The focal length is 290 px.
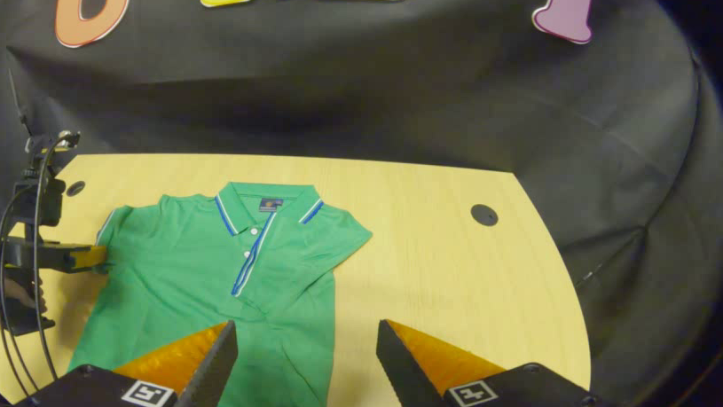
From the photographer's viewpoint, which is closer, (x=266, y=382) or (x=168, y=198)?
(x=266, y=382)

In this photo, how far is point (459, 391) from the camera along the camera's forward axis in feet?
0.235

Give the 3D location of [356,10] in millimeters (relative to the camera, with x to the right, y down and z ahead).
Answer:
(11, -341, 350)

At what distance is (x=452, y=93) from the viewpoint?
467 millimetres

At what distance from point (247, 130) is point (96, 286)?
1.467ft

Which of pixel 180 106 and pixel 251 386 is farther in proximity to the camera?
pixel 180 106

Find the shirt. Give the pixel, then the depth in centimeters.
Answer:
[233,303], 29.2 centimeters

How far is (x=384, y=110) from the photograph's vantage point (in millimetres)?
506

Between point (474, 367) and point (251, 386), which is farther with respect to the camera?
point (251, 386)

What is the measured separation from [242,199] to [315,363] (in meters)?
0.309

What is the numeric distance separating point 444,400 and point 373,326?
0.827 ft

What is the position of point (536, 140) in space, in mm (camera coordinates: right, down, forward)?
(385, -148, 519)

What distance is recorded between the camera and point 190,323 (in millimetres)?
255

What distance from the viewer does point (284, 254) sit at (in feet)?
1.188

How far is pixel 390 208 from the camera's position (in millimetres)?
467

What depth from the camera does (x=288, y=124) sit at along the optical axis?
0.533 meters

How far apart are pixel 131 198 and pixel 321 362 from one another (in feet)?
1.489

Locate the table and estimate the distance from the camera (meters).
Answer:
[491,276], 0.383 meters

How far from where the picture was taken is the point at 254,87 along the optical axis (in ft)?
1.519
